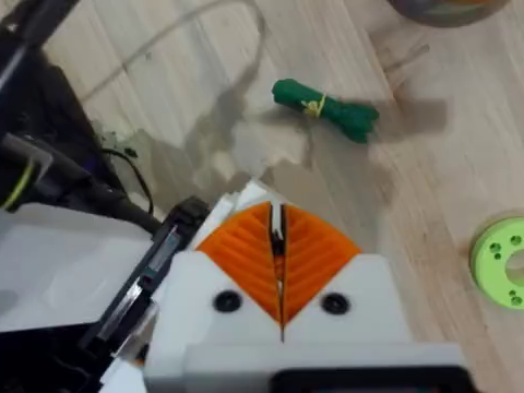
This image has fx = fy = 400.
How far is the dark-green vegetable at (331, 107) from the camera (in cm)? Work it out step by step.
Actual size ~ 9.8 cm
Edges: (276, 80), (373, 128)
Apparent size = sqrt((373 - 276)**2 + (128 - 80)**2) = 108 px
Distance from the camera = focal length * actual size / apparent size = 400 * 9.8 / 108 = 36.3 cm
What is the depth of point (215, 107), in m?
0.396
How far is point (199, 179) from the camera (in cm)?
41.2
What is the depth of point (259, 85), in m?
0.387
